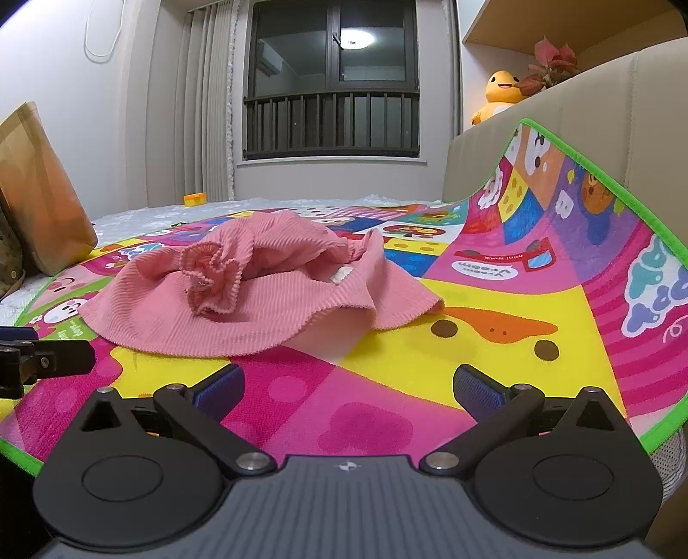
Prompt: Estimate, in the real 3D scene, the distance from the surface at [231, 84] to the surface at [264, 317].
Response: 2722 mm

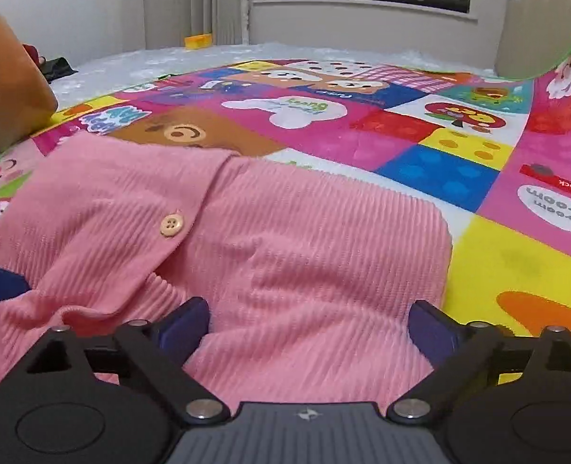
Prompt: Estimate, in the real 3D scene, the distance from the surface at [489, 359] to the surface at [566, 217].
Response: 254 mm

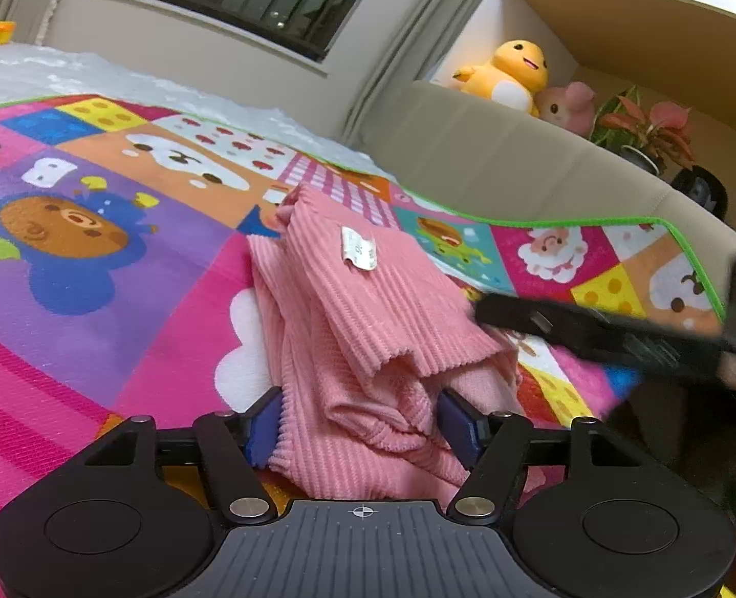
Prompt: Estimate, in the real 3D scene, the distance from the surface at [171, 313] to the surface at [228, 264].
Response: 78 mm

